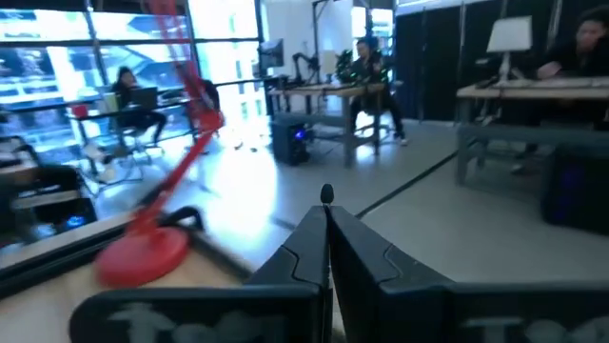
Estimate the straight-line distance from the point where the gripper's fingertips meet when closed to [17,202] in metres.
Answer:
0.317

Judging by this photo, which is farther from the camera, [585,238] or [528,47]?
[528,47]

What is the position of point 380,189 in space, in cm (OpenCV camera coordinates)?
(70.3, 18.3, 280.4)

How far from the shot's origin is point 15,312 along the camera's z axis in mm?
450

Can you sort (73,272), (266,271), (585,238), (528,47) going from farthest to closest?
(528,47) → (585,238) → (73,272) → (266,271)

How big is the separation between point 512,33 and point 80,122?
173.53 inches

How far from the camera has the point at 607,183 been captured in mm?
1820

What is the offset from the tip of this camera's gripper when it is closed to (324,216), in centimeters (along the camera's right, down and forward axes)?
(-0.4, -0.4, -1.4)

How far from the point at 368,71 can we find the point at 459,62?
1.535m

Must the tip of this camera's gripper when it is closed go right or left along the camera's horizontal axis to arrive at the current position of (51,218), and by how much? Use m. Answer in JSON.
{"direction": "left", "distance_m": 0.261}

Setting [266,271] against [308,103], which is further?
[308,103]

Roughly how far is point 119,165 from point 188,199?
4.015 feet

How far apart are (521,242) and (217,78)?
4646mm

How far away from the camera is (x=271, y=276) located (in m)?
0.061

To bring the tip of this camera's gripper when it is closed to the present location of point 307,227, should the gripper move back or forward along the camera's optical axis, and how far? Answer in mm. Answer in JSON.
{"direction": "back", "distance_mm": 23}

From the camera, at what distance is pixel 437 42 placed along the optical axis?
4.310m

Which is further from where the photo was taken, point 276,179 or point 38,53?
point 38,53

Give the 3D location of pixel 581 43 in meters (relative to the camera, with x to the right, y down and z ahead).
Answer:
(2.104, -0.942, 2.308)

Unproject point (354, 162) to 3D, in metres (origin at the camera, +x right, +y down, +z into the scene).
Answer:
(0.594, -0.073, 3.546)

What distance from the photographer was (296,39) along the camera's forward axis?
4.805 m

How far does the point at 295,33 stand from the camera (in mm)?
4790

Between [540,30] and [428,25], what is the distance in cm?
140.6

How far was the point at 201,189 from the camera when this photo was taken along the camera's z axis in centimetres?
320.0

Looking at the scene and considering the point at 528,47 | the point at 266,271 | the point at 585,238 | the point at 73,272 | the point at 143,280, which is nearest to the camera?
the point at 266,271

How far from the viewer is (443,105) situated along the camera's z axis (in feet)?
14.708

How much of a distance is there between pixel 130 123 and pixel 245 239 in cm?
261.8

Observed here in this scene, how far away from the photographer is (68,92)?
405.8 cm
